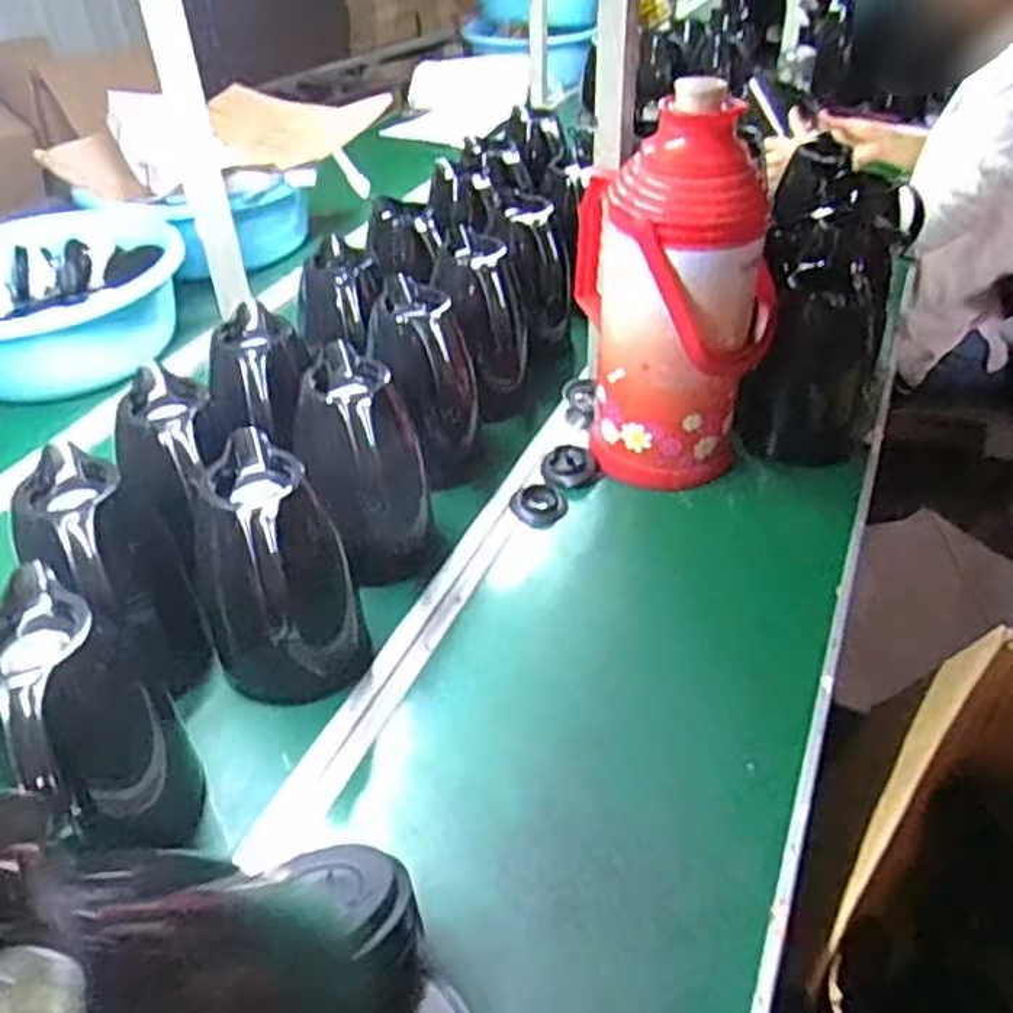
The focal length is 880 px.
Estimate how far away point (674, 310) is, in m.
0.83
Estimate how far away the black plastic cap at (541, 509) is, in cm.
95.4
